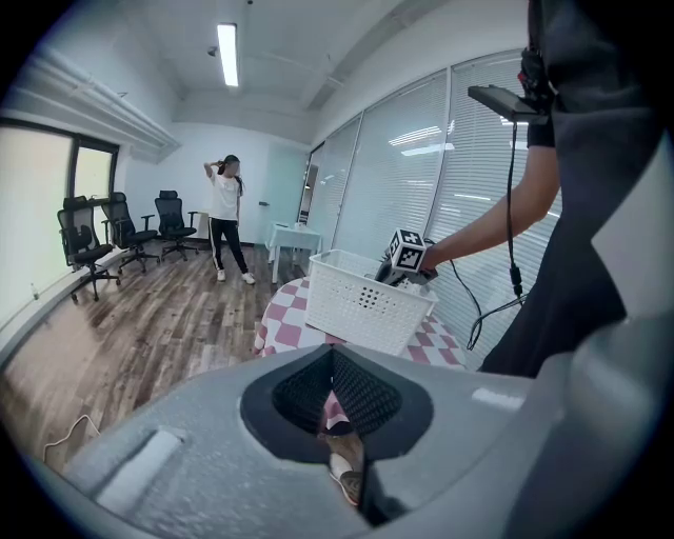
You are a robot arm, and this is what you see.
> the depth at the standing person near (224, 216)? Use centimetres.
about 159 cm
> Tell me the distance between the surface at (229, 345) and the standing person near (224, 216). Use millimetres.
about 1405 mm
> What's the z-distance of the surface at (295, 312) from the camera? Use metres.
about 0.53 m
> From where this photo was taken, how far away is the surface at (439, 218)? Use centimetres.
about 78 cm
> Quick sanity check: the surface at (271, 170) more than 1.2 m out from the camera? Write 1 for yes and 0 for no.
1
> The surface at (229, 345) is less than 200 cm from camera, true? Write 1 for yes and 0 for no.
1
